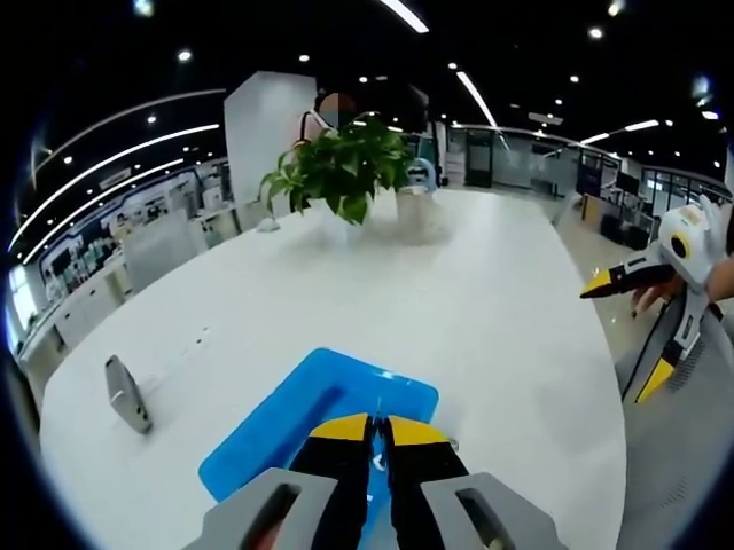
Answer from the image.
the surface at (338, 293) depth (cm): 41
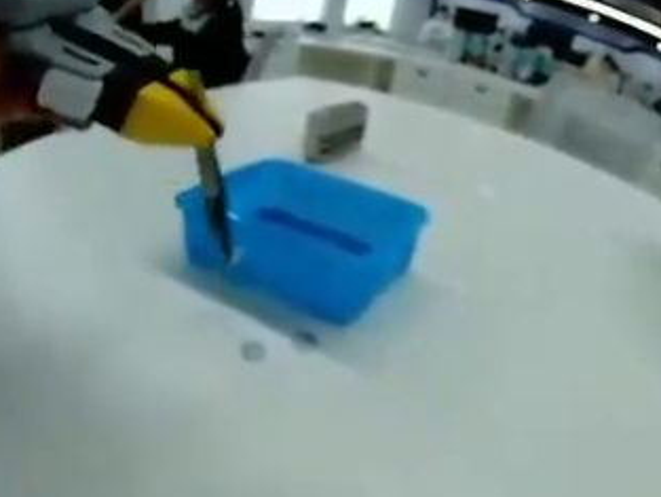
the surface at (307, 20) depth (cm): 480
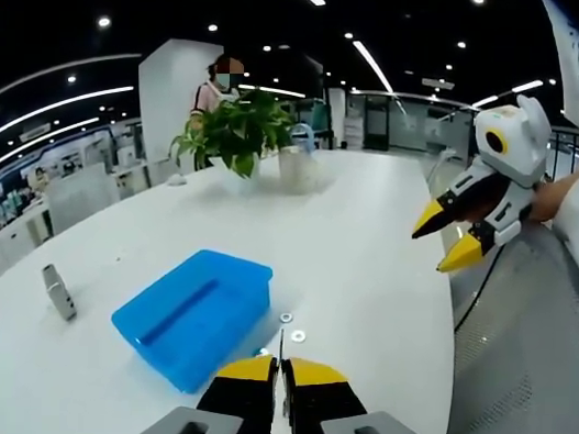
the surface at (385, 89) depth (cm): 480
